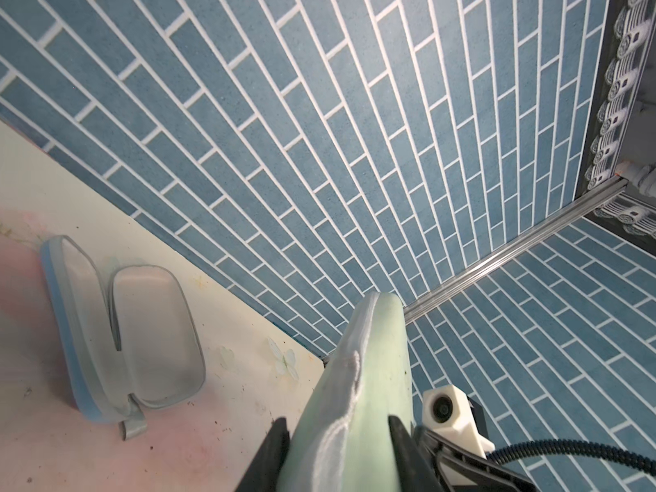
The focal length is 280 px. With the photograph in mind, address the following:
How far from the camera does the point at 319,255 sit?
61.0cm

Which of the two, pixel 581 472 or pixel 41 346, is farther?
pixel 581 472

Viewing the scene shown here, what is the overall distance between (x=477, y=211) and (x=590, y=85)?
29.0 centimetres

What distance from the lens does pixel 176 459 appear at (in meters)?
0.293

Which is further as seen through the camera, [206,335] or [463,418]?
[206,335]

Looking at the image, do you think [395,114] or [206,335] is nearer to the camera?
[206,335]

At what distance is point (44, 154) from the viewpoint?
1.225 ft

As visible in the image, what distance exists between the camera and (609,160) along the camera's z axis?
673mm

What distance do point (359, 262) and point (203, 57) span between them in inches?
17.81

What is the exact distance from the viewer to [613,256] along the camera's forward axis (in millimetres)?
638

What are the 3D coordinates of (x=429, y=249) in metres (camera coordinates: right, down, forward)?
(0.257, 0.011, 0.693)

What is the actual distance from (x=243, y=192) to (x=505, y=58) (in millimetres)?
493

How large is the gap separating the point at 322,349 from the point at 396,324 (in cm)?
72.1

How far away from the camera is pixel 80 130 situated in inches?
15.37

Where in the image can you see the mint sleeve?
[361,374]

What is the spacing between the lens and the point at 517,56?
1.569 feet

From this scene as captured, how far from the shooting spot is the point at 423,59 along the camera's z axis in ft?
1.459

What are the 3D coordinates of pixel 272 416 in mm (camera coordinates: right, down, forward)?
(-95, 277, 466)
